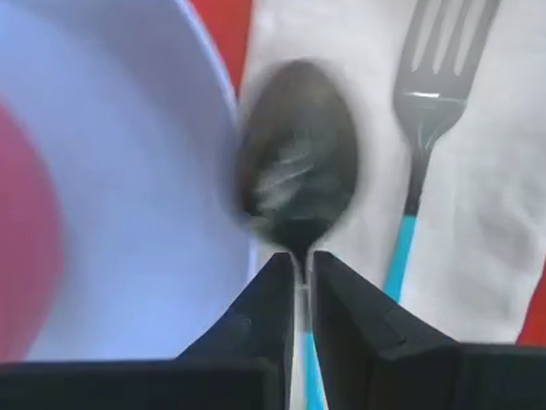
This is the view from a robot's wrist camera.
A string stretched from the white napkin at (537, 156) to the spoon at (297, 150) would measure 87 mm.
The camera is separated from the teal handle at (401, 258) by 167 mm.
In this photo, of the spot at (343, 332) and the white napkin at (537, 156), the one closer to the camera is the spot at (343, 332).
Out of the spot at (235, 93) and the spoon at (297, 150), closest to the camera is the spoon at (297, 150).
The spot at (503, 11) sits 142 mm from the camera.
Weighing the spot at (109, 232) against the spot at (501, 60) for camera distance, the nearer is the spot at (501, 60).
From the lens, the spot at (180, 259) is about 182 mm away.
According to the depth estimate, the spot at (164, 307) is 189 mm from the camera.
